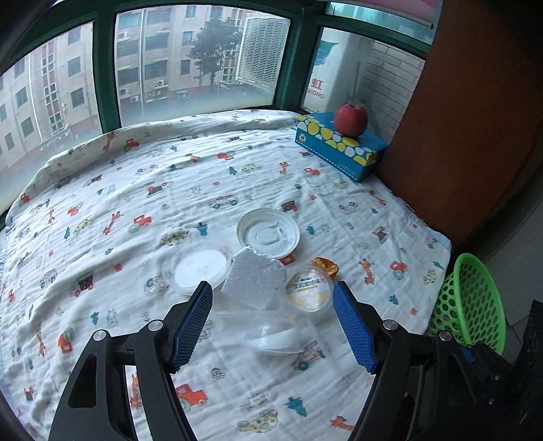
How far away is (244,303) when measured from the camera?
233 millimetres

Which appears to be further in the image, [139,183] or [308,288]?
[139,183]

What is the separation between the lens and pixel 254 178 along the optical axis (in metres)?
0.423

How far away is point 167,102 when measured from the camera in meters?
0.465

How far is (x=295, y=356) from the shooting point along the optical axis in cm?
22.1

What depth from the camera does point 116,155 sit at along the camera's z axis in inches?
15.93

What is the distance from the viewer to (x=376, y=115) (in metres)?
0.960

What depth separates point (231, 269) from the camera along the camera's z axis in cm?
23.0

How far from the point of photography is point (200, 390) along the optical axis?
17.5cm

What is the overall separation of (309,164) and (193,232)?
0.326 m

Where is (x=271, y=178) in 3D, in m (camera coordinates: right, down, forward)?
(0.001, -0.109, 0.429)

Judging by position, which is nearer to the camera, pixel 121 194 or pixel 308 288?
pixel 308 288

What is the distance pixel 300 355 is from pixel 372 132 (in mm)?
1228

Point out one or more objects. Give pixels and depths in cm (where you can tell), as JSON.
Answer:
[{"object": "printed cloth", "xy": [101, 190], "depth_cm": 33.6}, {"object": "orange wrapper", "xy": [326, 266], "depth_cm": 27.1}, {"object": "brown panel", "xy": [458, 118]}, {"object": "red apple", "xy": [351, 115], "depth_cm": 40.9}, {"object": "blue tissue box", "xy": [339, 145], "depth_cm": 45.0}, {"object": "small labelled cup", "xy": [309, 292], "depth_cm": 24.9}]

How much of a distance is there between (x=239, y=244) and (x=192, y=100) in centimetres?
50.0

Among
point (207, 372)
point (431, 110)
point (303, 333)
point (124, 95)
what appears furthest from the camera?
point (124, 95)

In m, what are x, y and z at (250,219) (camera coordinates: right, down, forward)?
(-0.034, -0.019, 0.337)

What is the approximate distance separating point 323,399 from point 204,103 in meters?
0.755
